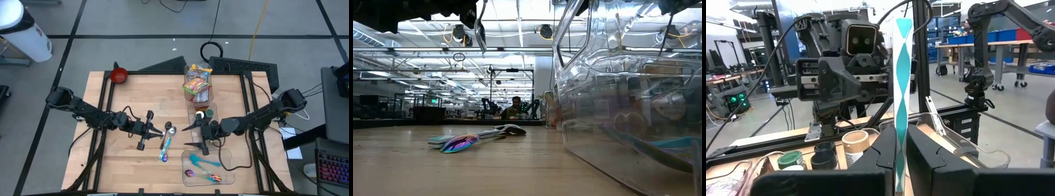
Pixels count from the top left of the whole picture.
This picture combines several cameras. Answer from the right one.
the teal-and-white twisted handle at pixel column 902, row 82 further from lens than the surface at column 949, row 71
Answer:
no
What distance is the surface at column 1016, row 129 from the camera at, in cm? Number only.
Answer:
212.1
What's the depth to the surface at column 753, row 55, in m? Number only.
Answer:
4.939
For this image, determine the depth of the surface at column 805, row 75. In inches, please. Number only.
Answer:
9.3
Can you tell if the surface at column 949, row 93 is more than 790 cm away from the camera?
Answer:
no
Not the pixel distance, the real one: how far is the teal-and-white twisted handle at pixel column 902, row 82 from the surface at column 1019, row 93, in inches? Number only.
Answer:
161.4
